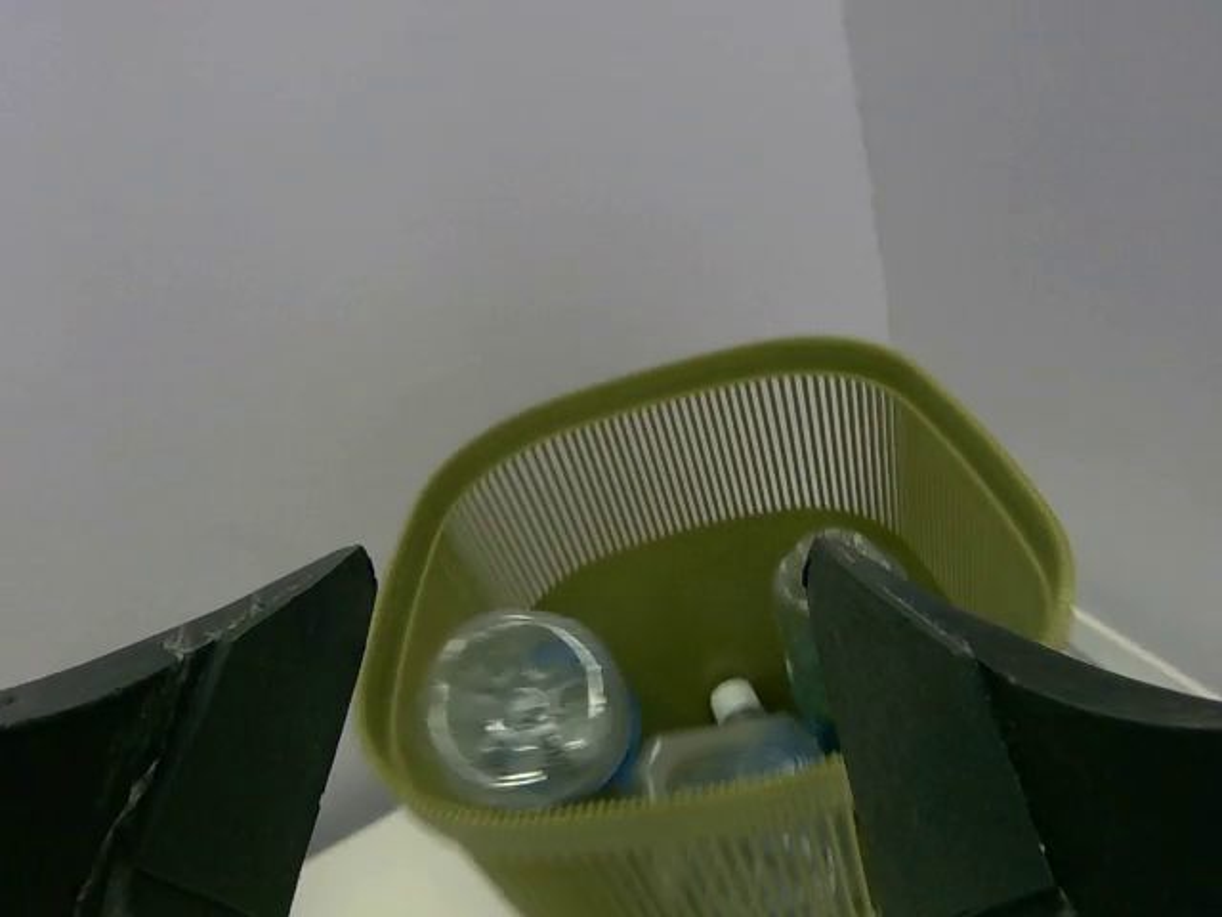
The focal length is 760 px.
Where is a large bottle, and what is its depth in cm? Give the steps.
Position in the image: (527, 702)
Edges: (428, 720), (631, 695)
Span in the image = sqrt((631 - 428)**2 + (720 - 695)**2) = 205 px
Physical span ~ 6.8 cm
Distance from the camera = focal length * physical span / span in the image = 760 * 6.8 / 205 = 25.2 cm
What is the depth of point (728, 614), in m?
0.47
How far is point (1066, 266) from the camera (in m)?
0.44
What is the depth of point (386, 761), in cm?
23.3
